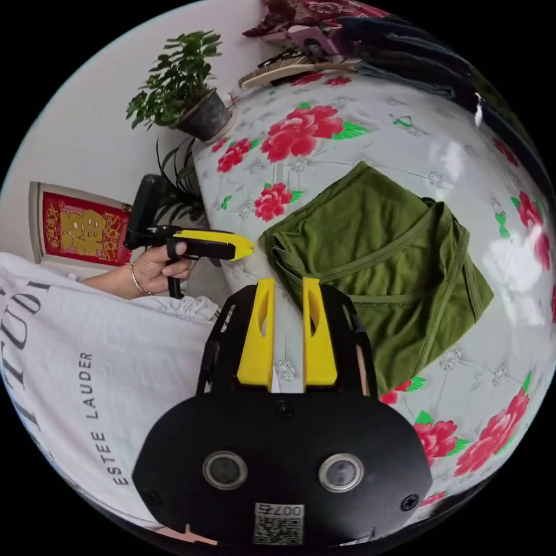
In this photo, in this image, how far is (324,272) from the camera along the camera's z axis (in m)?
0.198

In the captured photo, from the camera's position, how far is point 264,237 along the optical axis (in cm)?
25.2

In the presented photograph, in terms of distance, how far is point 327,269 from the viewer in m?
0.197

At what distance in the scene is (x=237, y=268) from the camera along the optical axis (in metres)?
0.269

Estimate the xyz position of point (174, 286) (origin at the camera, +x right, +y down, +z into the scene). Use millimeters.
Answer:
(-156, 5, 217)

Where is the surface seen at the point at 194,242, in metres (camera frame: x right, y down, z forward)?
(-0.101, -0.050, 0.180)

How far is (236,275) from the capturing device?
268mm

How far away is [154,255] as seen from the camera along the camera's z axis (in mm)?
178

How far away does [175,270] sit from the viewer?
0.198 meters

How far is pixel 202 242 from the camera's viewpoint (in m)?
0.182

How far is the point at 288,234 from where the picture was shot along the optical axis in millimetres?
234
